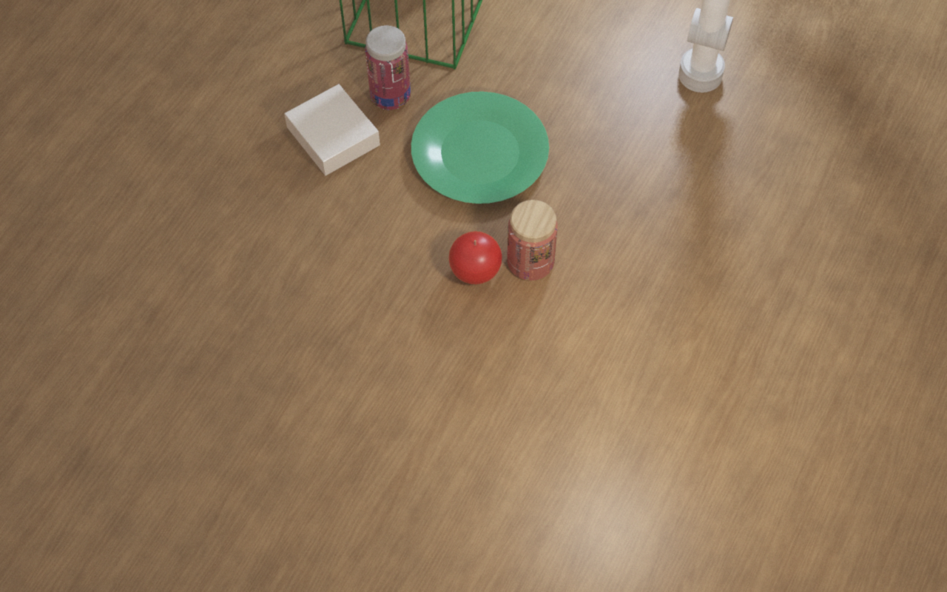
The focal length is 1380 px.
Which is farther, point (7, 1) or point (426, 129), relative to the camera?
point (7, 1)

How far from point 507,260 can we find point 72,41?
815 mm

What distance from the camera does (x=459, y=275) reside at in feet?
6.42

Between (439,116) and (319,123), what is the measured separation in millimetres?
183

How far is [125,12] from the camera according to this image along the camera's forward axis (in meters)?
2.25

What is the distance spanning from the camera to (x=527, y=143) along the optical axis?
210.6 cm

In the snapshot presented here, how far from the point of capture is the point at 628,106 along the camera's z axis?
2.15m

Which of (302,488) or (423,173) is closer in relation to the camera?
(302,488)

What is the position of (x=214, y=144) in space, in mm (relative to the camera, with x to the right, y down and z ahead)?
(-397, -232, 2120)

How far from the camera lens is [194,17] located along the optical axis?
7.376ft

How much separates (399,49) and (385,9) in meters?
0.24

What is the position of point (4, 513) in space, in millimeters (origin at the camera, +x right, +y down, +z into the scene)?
(-617, 287, 1820)

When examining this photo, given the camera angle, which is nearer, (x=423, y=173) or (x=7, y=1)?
(x=423, y=173)

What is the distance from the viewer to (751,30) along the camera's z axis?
222.8cm

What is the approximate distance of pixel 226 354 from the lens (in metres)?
1.94

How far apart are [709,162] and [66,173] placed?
0.97m

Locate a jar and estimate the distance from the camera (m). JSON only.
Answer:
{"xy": [388, 67], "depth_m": 2.057}

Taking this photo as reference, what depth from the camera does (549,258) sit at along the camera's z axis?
1956 millimetres

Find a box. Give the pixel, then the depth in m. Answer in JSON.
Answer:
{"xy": [332, 129], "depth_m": 2.087}
